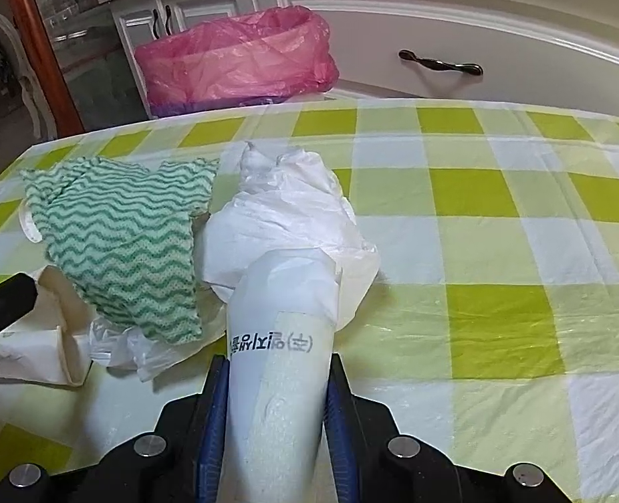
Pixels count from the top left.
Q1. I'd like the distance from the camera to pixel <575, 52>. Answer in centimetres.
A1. 35.5 cm

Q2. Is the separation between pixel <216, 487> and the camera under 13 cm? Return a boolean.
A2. True

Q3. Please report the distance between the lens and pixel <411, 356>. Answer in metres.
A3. 0.178 m

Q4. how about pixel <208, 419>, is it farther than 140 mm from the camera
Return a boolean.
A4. False

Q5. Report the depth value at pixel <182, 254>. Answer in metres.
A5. 0.158 m

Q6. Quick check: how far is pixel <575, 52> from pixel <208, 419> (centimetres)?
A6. 49.8 cm

